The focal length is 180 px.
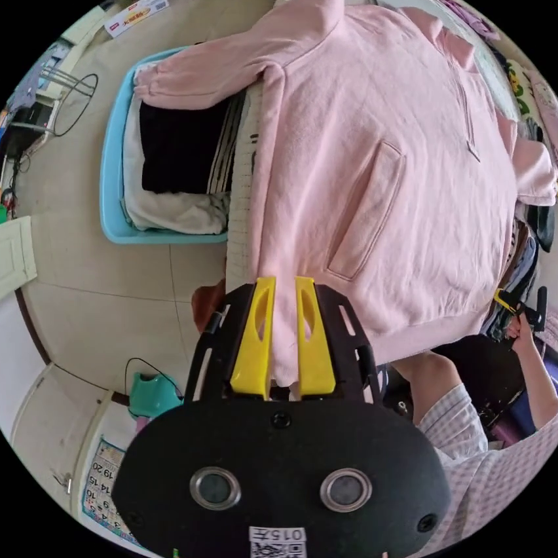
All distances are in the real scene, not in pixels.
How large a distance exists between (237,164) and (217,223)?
0.589 feet

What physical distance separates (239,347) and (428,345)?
341 millimetres

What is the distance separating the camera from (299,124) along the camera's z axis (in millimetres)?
131

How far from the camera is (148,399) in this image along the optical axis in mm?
675

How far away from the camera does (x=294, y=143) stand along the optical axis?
13.7 cm

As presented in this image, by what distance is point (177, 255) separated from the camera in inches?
22.24

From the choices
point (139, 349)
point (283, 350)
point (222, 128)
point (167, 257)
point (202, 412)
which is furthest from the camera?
point (139, 349)

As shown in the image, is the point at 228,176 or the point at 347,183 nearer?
the point at 347,183

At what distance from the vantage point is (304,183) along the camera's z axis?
14.8 cm

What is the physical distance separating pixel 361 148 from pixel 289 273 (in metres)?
0.144

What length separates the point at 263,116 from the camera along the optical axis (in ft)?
0.437

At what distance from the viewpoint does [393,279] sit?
0.183 m

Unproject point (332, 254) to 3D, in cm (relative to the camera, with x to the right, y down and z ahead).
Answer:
(5.3, -2.4, 17.7)

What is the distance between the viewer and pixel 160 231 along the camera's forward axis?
1.155 feet

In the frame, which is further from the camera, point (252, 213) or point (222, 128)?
point (222, 128)

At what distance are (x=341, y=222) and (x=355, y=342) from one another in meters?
0.125

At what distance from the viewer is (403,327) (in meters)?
0.214

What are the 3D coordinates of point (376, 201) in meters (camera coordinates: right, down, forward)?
(0.093, -0.074, 0.152)

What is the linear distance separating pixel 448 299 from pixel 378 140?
255mm

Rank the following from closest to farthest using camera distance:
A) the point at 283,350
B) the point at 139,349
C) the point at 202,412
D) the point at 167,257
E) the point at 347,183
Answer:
the point at 202,412 < the point at 347,183 < the point at 283,350 < the point at 167,257 < the point at 139,349

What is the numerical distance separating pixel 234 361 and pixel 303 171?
0.504 ft

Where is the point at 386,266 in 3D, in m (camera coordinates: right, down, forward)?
(0.114, -0.013, 0.175)
